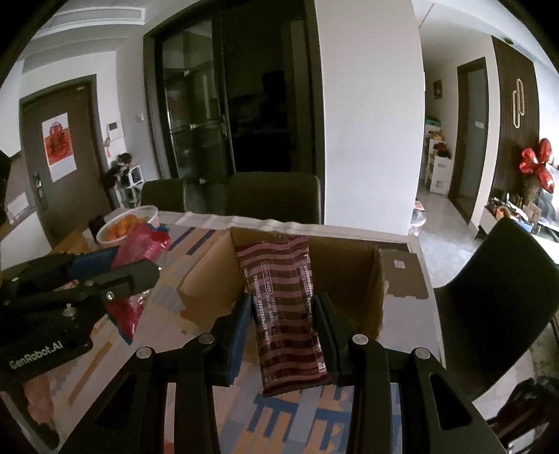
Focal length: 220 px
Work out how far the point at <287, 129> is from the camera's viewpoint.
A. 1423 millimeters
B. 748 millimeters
A
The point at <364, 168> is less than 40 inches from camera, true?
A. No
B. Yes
A
